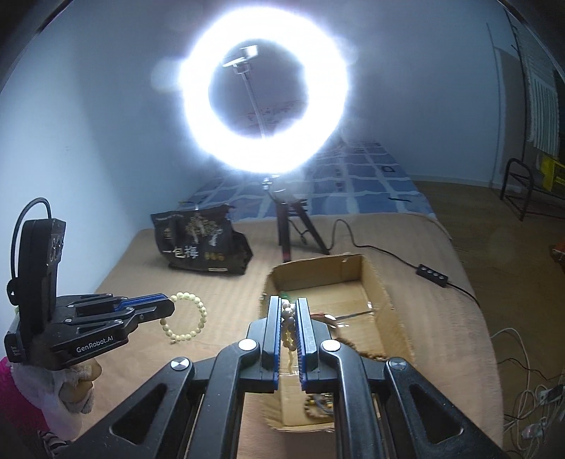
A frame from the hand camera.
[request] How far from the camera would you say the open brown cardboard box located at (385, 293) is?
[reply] About 28.0cm from the camera.
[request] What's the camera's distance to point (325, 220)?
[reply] Looks like 56.9cm.
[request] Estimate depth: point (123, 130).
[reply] The depth is 55.0cm.
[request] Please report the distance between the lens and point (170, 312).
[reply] I'd say 18.0cm.
